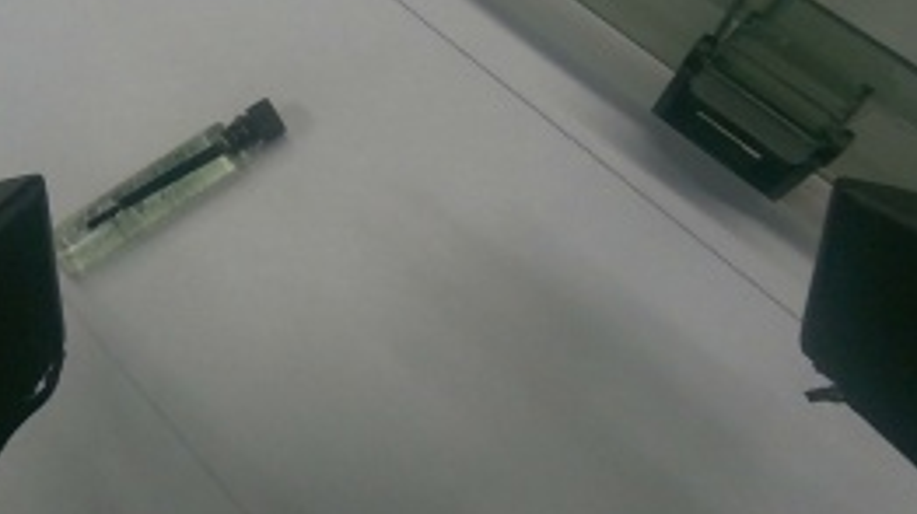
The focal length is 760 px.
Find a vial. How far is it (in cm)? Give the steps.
Location: (173, 183)
Endpoints: (151, 162), (182, 209)
Apparent span = √((182 - 151)² + (209 - 162)²) = 56 px
Real span ≈ 1.1 cm
Depth = focal length · real span / apparent span = 760 · 1.1 / 56 = 14.9 cm
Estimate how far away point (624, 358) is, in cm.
13.5
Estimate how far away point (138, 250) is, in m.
0.153
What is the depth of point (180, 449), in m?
0.140
